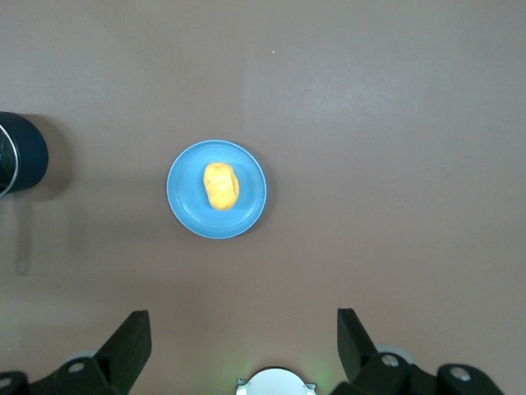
Input: Suppose the right arm holds the blue plate near (191, 206) and the left arm holds the yellow potato, each across its width. Which arm has its fingers closer together, right arm or left arm?
(A) right arm (B) left arm
Output: B
Input: Holding which one near the lens would let the robot see less of the scene, the blue plate near (191, 206) or the yellow potato?
(A) the blue plate (B) the yellow potato
Output: A
